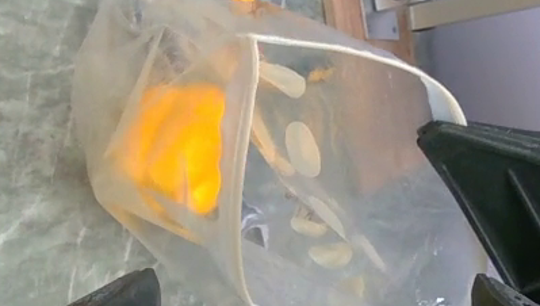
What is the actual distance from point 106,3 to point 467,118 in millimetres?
631

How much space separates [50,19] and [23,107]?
2.26 inches

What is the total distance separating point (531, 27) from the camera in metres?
0.829

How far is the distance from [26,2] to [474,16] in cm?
46.1

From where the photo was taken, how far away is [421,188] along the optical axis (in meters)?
0.256

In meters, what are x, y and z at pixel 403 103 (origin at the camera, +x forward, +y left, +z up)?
(0.237, -0.055, 0.020)

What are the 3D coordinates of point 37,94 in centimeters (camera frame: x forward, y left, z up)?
(35.3, 13.1, 3.2)

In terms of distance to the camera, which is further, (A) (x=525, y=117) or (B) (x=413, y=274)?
(A) (x=525, y=117)

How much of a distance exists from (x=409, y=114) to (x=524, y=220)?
0.210 ft

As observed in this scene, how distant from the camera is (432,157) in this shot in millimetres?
226

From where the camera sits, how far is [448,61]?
2.954 feet

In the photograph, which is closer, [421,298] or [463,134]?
[463,134]

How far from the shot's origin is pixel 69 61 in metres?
0.373

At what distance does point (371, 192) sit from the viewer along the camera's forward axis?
269mm

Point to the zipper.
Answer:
[234,214]

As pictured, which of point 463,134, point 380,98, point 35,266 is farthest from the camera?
point 35,266

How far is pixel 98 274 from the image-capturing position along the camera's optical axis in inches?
14.55

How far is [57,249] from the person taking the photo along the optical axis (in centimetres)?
35.0
